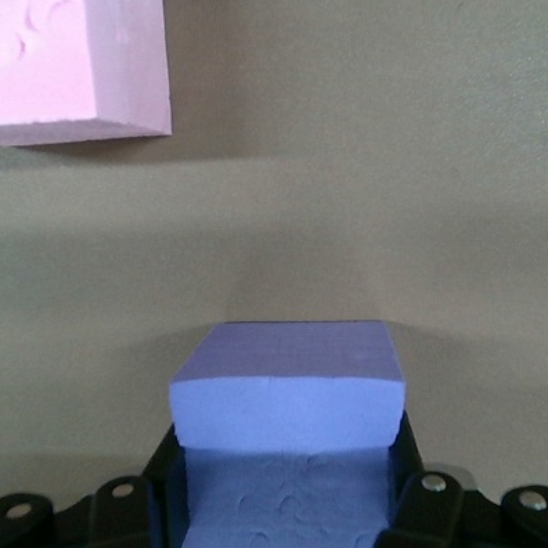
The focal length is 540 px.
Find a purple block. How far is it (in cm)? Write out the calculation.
Location: (263, 386)
Edges: (170, 389), (404, 386)
Size in the image = √((404 - 170)² + (389 - 386)²) = 234 px
True size ≈ 5.7 cm
Distance from the camera = focal length · true size / size in the image = 540 · 5.7 / 234 = 13.2 cm
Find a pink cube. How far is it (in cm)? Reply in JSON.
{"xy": [24, 13], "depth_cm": 12.5}
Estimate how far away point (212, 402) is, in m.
0.13
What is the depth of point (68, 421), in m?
0.20
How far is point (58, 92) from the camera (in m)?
0.13
